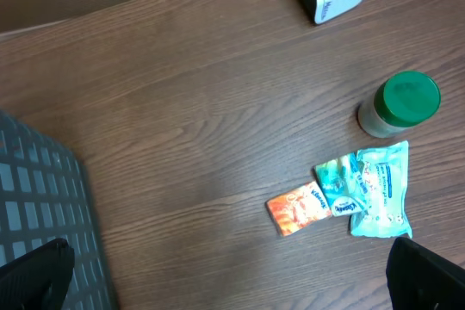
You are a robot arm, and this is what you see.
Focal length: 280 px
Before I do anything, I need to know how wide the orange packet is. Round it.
5 centimetres
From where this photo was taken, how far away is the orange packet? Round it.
37 centimetres
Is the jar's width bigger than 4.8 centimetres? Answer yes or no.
Yes
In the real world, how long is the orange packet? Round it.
7 centimetres
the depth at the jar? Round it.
33 centimetres
